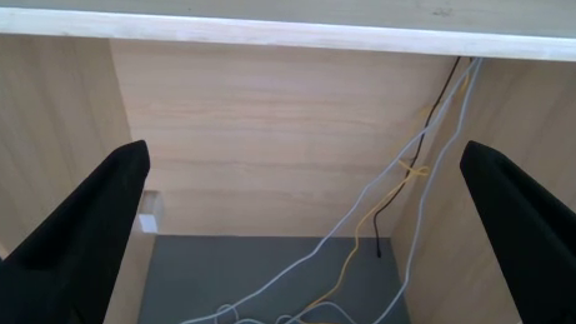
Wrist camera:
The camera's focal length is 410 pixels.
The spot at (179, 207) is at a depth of 110.2 centimetres.
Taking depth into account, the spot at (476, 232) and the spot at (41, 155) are 77.3 centimetres apart.
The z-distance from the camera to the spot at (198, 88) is 84.1 centimetres.
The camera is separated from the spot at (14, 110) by 49.3 centimetres.
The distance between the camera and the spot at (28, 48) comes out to 50.9 centimetres.
